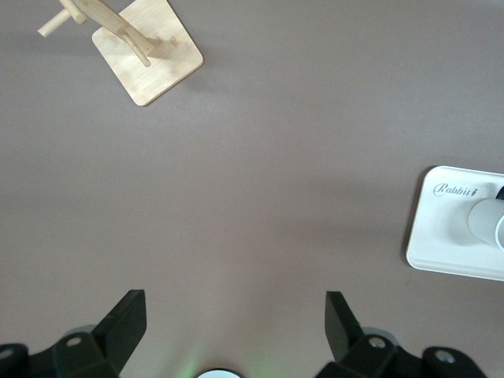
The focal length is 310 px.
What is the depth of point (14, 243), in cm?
66.5
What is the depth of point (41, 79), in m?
0.605
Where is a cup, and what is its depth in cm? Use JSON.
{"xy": [486, 225], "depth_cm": 56.5}
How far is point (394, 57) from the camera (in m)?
0.577
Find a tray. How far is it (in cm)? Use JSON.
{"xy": [449, 236], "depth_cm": 63.3}
